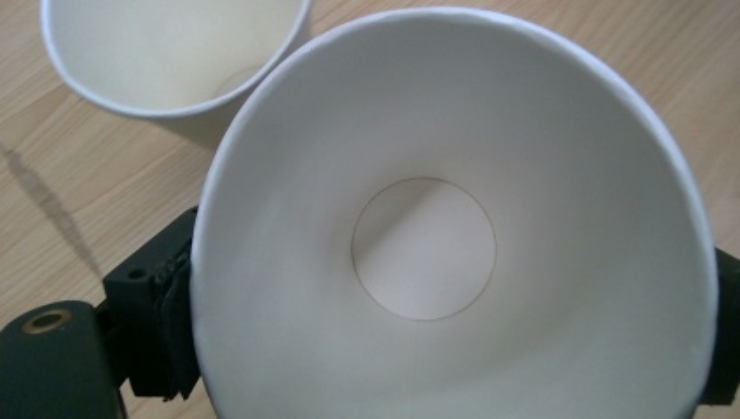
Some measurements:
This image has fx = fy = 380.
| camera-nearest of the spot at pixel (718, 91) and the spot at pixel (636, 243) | the spot at pixel (636, 243) |
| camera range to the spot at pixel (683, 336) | 61 millimeters |
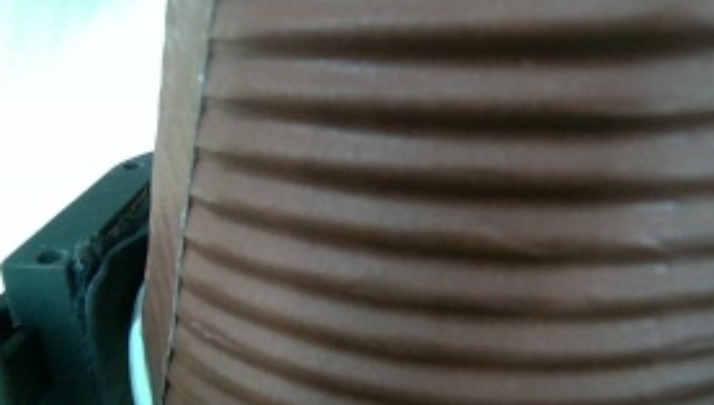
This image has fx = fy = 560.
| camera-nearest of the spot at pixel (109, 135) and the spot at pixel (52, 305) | the spot at pixel (52, 305) |
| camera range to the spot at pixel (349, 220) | 46 millimeters |
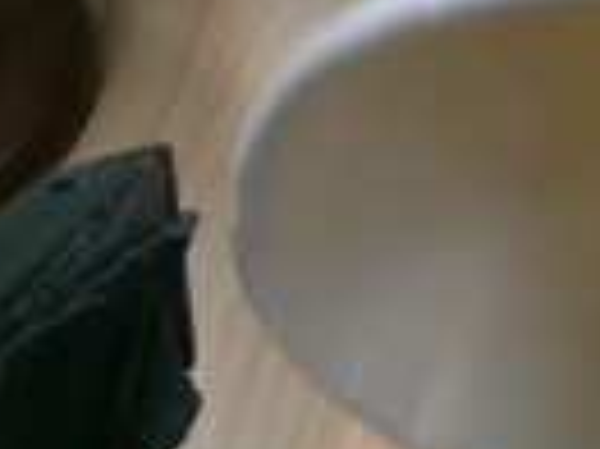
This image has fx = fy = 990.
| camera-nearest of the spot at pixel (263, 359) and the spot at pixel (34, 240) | the spot at pixel (34, 240) |
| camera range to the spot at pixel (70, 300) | 79 millimeters |
